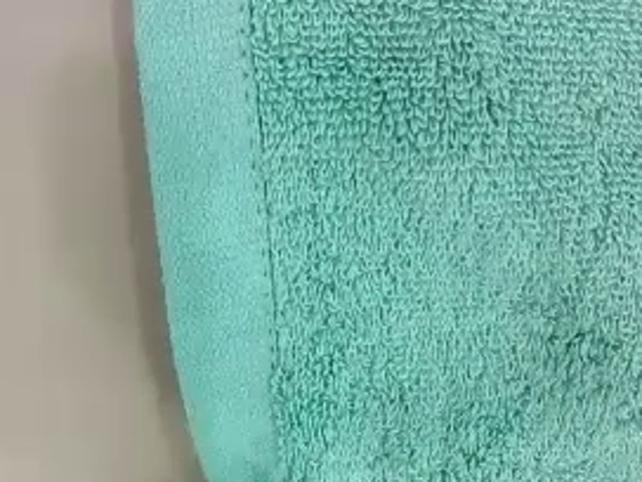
(1) What's the distance from my viewpoint to the spot at pixel (x=112, y=168)? [cm] Just the number.
Solution: 13.3
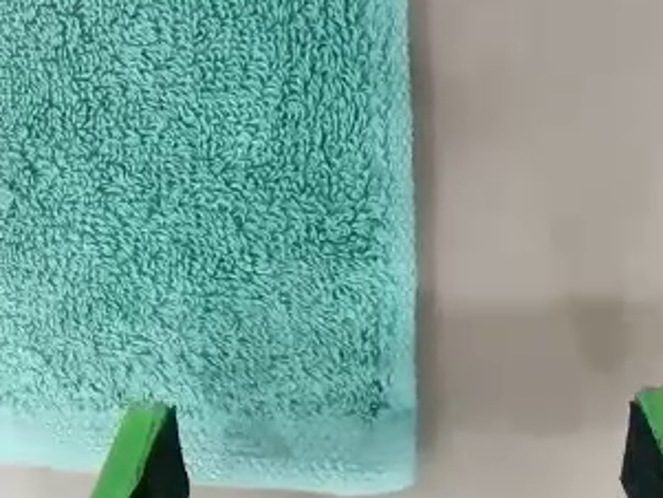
(2) What's the distance from my viewpoint to the spot at pixel (x=232, y=265)? [cm] Just the number.
Solution: 15.1
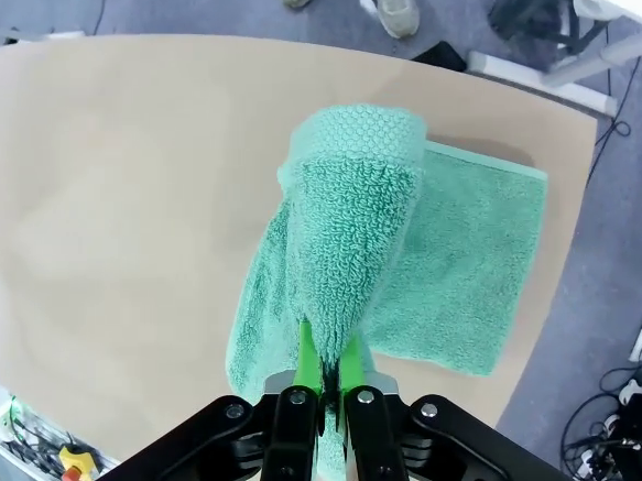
(3) What's the distance from my viewpoint to the towel at pixel (x=349, y=249)? [cm] Just the number.
Solution: 13.7
